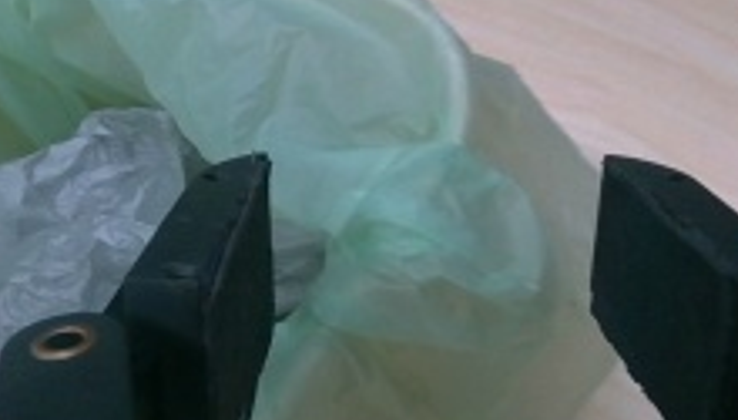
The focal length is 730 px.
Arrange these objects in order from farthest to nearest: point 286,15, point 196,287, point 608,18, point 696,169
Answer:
point 608,18
point 696,169
point 286,15
point 196,287

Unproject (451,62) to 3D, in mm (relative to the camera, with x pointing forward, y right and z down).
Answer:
(120, 14, -25)

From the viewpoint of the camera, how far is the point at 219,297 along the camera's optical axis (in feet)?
0.233

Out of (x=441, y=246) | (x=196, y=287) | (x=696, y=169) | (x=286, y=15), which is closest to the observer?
(x=196, y=287)

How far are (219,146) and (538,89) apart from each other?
179 millimetres

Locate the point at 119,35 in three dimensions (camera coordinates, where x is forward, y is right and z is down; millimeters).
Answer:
(152, -53, -37)

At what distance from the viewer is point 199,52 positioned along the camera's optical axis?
14.1cm

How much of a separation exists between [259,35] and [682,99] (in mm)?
197

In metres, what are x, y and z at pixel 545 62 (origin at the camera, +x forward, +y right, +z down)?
(0.290, 0.071, -0.060)

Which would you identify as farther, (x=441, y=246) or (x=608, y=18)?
(x=608, y=18)

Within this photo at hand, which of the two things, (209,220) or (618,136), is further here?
(618,136)

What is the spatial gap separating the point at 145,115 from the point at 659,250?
0.128 metres

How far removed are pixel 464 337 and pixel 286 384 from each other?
1.23 inches

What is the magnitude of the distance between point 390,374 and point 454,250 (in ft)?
0.071

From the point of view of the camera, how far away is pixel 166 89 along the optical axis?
5.80 inches

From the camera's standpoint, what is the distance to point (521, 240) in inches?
4.46

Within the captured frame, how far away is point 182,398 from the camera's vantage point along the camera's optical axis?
7.0cm

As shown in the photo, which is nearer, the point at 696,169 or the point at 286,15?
the point at 286,15

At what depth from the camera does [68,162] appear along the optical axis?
174 millimetres

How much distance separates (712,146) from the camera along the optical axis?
0.263m

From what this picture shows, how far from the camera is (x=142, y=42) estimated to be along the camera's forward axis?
14.9 cm

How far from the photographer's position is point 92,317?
69mm

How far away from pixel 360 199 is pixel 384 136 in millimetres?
14
